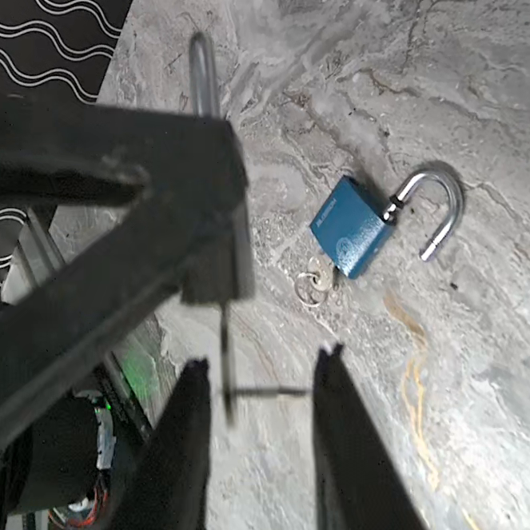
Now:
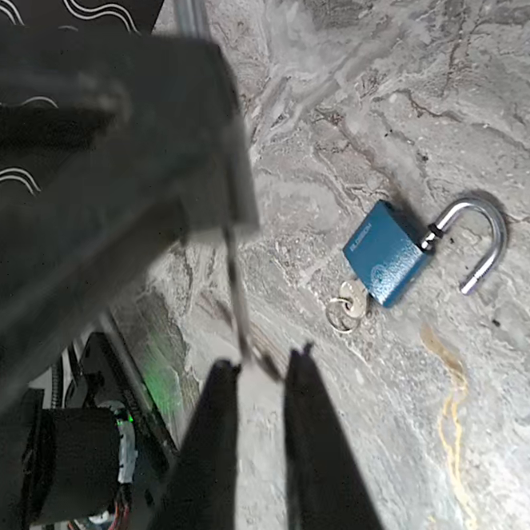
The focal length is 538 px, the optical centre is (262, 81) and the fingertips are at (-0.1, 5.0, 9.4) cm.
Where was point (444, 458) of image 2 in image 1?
[408, 418]
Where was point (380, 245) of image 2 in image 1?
[345, 219]
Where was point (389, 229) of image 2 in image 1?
[353, 203]
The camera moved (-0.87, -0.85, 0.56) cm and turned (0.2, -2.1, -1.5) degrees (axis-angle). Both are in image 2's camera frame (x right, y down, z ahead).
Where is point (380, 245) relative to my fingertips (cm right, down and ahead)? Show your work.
Match in image 1: (345, 219)
Lens distortion: small, but non-square pixels can throw off triangulation
Estimated depth ~ 27.0 cm
Right of the camera ~ 6.0 cm
Down from the camera ~ 7.7 cm
From the fingertips = (right, down, depth) - fingertips = (6.0, 7.7, 27.0) - (-0.1, 5.0, 9.4) = (6.1, 2.7, 17.6) cm
Between the fingers? no
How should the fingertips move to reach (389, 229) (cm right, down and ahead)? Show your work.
Match in image 1: (353, 203)
Lens distortion: small, but non-square pixels can throw off triangulation
Estimated depth ~ 26.9 cm
Right of the camera ~ 6.4 cm
Down from the camera ~ 6.9 cm
From the fingertips = (right, down, depth) - fingertips = (6.4, 6.9, 26.9) - (-0.1, 5.0, 9.4) = (6.5, 1.9, 17.5) cm
Between the fingers? no
